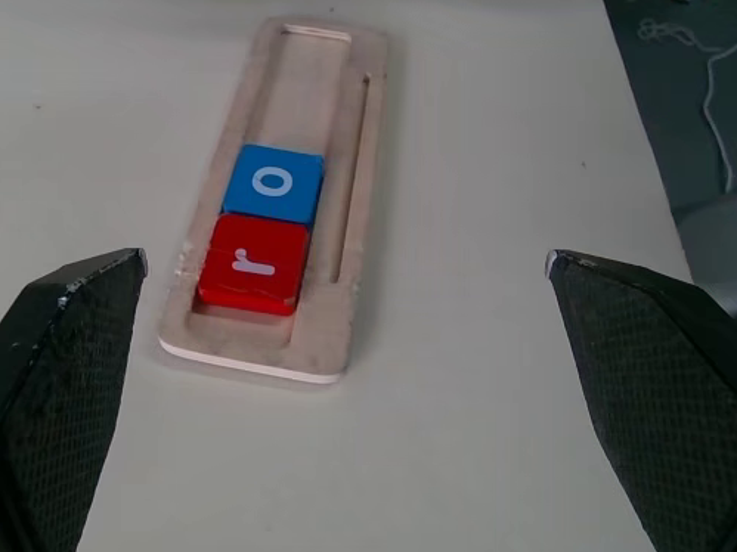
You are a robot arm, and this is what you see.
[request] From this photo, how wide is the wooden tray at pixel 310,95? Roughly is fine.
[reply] Roughly 0.06 m
